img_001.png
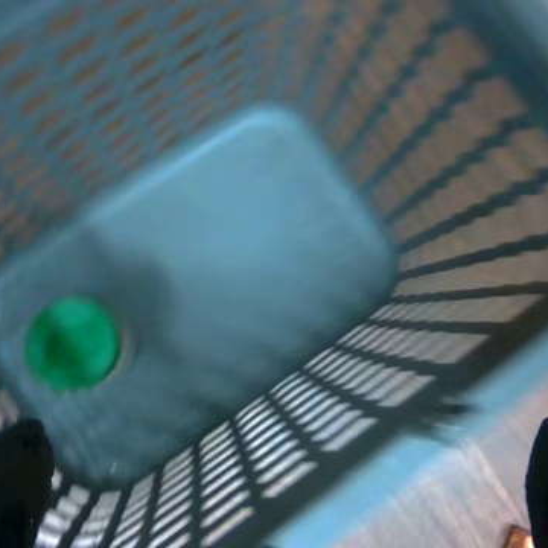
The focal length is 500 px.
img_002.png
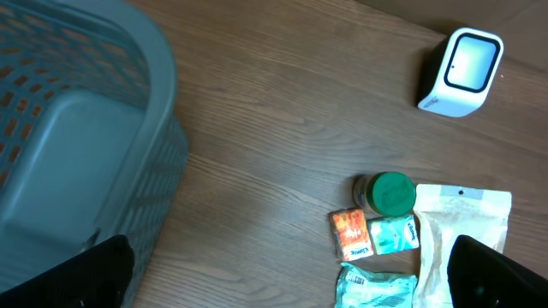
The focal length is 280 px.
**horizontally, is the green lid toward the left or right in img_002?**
right

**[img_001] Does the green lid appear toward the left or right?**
left

